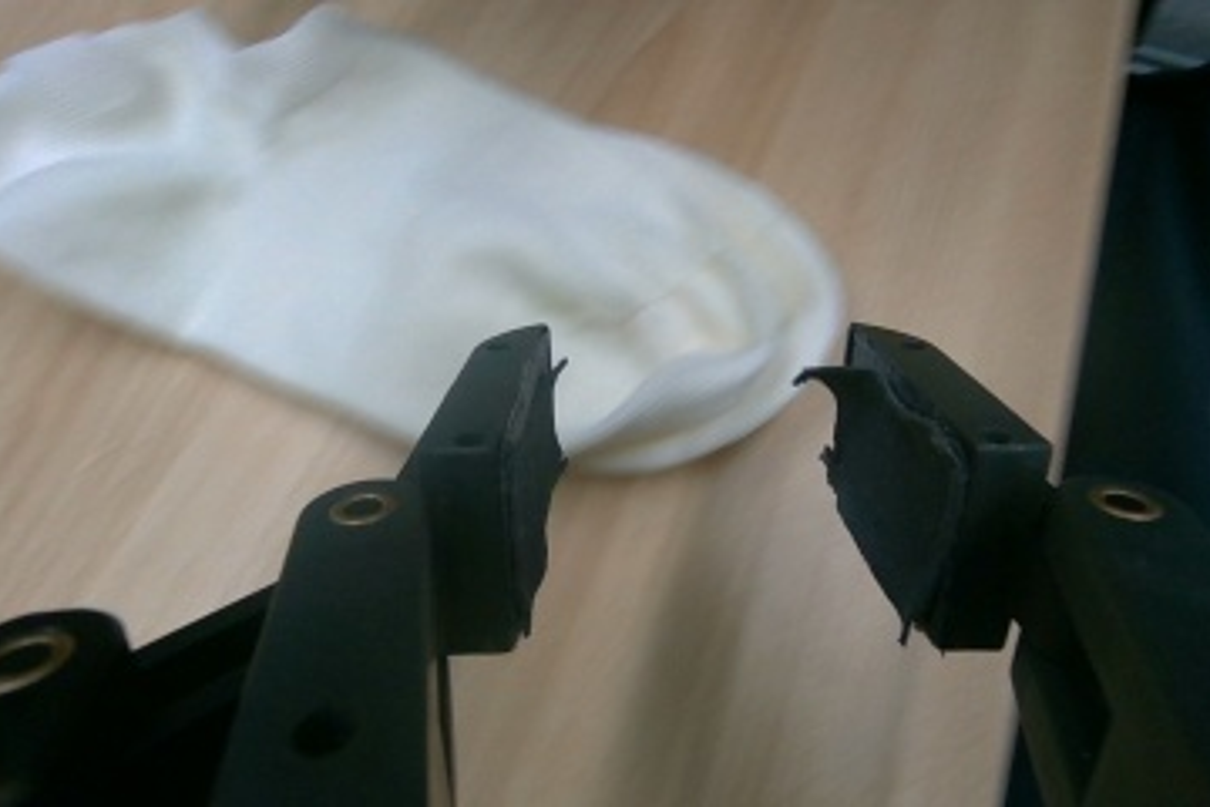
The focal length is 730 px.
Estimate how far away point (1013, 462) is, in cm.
6.1
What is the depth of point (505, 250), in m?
0.167
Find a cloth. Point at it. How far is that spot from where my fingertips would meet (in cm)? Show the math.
Where the fingertips would meet: at (681, 372), depth ≈ 10.8 cm
Cloth: at (294, 200), depth ≈ 17.9 cm
Ahead = object depth - fingertip depth = 17.9 - 10.8 = 7.1 cm
Right of the fingertips ≈ -9.2 cm
Down from the fingertips ≈ -4.6 cm
Total distance = √(ahead² + right² + down²) = √(7.1² + (-9.2)² + (-4.6)²) = 12.5 cm
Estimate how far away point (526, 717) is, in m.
0.134
